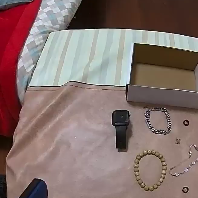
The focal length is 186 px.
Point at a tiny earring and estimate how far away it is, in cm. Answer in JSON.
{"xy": [178, 141], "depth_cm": 38.6}
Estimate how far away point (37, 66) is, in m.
0.454
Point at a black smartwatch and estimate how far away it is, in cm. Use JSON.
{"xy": [121, 128], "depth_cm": 35.0}
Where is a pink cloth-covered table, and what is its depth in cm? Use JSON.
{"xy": [72, 162], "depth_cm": 36.8}
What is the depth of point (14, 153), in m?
0.367
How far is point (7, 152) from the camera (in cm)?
81.2
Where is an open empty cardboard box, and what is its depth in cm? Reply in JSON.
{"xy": [169, 78], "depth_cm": 44.3}
